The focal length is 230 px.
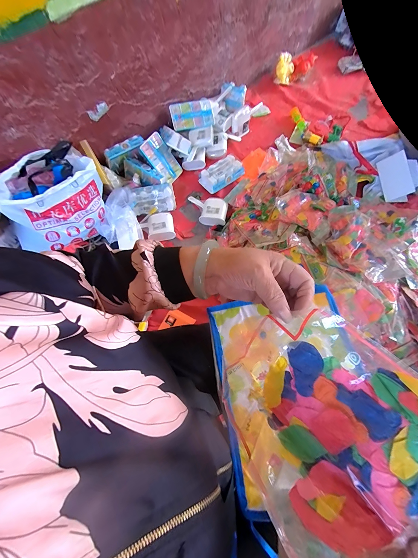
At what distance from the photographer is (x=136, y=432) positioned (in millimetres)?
183

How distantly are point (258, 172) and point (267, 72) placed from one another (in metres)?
0.711

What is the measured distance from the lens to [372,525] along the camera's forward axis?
0.575ft

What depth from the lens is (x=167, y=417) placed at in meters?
0.208

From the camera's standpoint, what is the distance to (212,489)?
7.35 inches

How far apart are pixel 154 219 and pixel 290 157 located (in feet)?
2.181

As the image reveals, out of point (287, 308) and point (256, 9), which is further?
point (256, 9)

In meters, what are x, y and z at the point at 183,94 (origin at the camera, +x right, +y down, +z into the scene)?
(-0.109, -0.800, 1.020)

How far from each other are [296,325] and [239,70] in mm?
1387

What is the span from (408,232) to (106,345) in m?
1.041

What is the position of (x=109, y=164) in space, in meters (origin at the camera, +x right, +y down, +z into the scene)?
(-0.401, -0.460, 0.948)

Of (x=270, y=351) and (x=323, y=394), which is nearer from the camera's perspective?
(x=323, y=394)

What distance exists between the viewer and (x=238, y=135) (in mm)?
1130

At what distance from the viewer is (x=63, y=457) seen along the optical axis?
14.0 centimetres

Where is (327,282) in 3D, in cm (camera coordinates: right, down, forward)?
(36.8, 1.2, 72.8)

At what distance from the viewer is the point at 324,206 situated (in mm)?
848

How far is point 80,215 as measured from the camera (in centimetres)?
70.6

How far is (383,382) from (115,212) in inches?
32.78

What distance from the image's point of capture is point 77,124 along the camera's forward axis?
0.825 m

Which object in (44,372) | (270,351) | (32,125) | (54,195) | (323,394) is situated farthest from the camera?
(32,125)

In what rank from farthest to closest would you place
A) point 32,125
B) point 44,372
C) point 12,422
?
point 32,125, point 44,372, point 12,422

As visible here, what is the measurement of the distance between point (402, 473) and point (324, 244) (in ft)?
2.349

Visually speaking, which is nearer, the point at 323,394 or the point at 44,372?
the point at 44,372
